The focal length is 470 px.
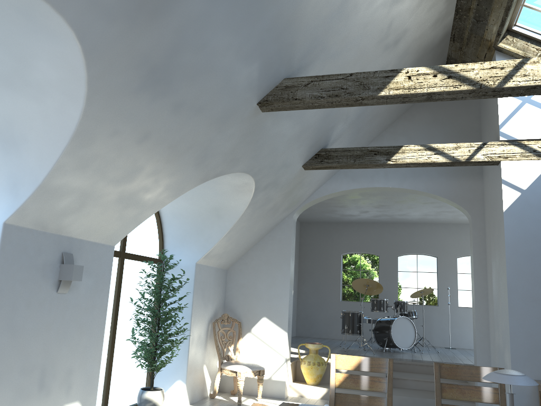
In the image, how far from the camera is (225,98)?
3833mm

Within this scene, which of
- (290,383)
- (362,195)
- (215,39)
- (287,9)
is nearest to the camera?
(215,39)

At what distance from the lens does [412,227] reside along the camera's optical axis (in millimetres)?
11752

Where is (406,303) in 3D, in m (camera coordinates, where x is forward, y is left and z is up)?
(9.61, -2.79, -2.05)

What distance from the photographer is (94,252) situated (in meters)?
4.22

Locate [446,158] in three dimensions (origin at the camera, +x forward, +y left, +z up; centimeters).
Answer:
(560, -210, 53)

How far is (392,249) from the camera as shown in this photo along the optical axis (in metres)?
11.8

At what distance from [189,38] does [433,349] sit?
9.34 m

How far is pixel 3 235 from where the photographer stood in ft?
10.7

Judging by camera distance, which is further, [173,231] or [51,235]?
[173,231]

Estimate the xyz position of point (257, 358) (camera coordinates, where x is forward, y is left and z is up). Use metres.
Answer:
(6.96, 0.20, -2.31)

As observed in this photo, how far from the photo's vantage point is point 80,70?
273cm

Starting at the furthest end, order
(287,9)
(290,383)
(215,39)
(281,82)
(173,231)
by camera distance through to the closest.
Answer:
(290,383) → (173,231) → (281,82) → (287,9) → (215,39)

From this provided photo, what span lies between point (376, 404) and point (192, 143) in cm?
252

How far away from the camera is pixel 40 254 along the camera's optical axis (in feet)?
11.8

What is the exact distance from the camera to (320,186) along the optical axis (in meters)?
7.24

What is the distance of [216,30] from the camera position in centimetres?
317

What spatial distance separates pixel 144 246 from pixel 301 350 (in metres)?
3.99

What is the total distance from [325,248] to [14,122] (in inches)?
385

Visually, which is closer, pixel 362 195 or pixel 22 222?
pixel 22 222

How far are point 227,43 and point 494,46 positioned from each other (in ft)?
12.6

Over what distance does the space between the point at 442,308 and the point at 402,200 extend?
3.54 metres
